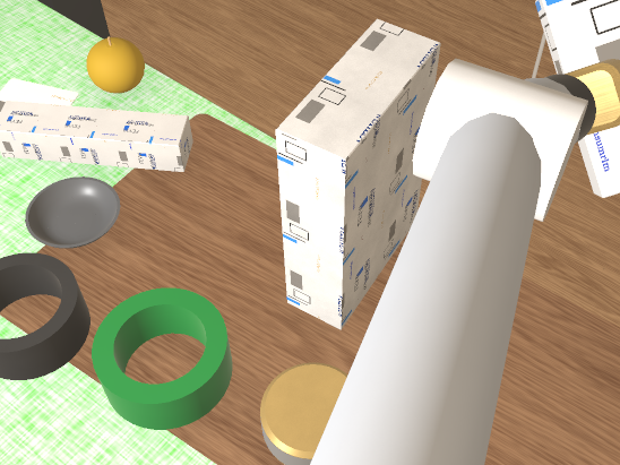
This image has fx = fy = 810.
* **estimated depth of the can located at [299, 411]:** 65.4cm
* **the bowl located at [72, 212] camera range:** 82.7cm
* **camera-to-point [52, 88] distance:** 94.6cm
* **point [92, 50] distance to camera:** 90.9cm
